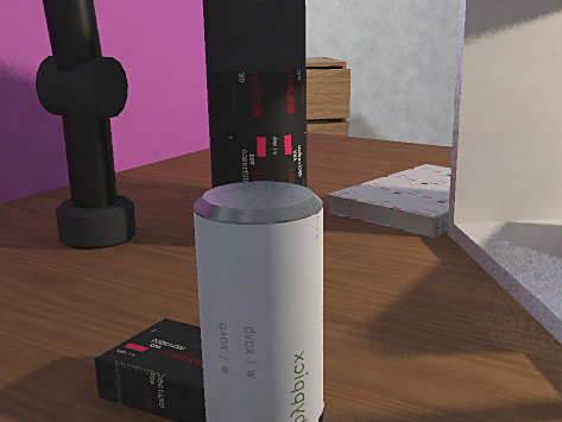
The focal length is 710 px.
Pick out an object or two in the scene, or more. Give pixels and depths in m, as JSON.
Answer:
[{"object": "can", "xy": [261, 337], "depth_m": 0.281}, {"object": "book", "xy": [399, 201], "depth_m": 0.704}]

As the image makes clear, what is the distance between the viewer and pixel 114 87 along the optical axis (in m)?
0.629

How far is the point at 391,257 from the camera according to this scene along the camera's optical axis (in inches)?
23.85

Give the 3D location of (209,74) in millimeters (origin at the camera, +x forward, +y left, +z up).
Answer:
(615, 60, 117)

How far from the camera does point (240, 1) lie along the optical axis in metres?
0.576

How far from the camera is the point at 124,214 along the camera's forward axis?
25.52 inches

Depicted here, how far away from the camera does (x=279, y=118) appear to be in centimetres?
60.5

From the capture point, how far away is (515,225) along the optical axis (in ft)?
2.087

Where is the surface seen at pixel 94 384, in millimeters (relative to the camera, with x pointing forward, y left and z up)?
(413, 107, -100)

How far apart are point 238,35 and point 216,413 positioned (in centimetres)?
36.4

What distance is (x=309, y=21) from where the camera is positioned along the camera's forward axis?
8.633ft

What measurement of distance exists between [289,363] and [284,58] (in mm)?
361

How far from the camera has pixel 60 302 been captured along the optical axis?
0.530m
